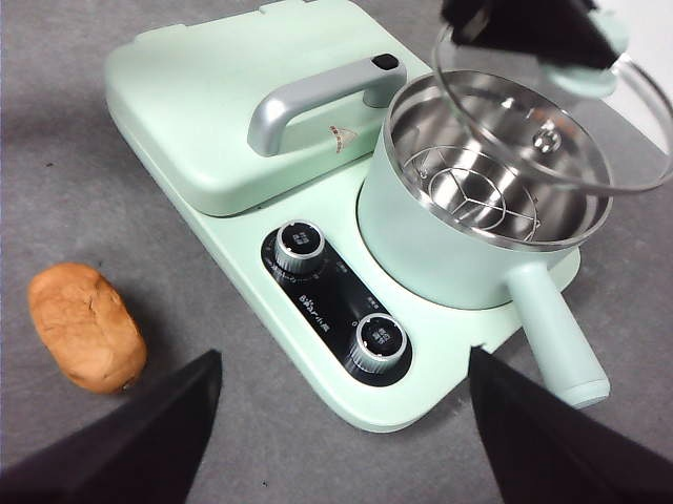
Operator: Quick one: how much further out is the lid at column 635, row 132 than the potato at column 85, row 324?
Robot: About 33.1 centimeters.
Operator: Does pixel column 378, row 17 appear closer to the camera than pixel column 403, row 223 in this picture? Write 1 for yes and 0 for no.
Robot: 0
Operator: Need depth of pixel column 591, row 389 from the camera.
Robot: About 25.2 centimeters.
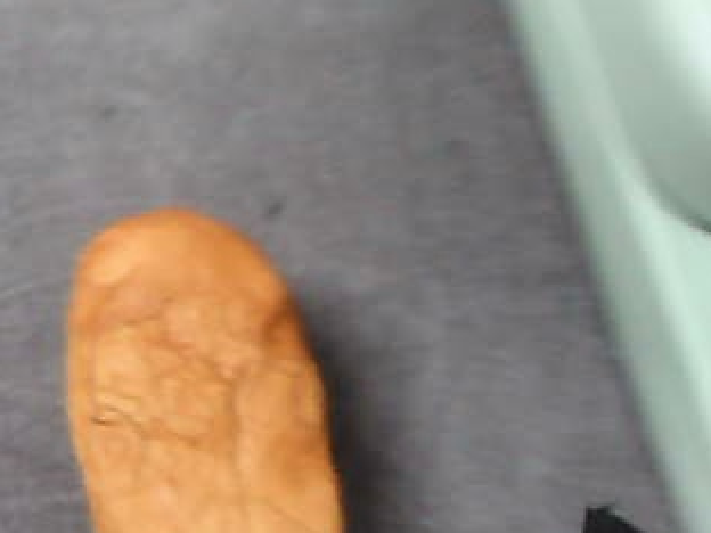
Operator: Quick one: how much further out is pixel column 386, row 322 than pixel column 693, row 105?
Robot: About 6.4 centimeters.
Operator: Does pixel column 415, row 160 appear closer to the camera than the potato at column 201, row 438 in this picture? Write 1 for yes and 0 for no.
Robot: 0
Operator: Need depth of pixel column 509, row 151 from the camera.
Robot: About 27.5 centimeters.
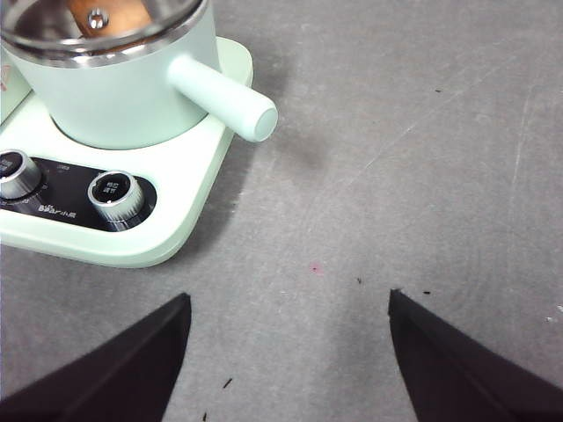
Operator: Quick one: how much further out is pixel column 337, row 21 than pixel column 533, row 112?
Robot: About 10.0 centimeters.
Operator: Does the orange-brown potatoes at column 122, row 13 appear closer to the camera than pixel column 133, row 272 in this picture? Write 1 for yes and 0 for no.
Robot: 1
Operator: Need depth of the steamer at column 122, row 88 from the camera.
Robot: About 27.9 centimeters.
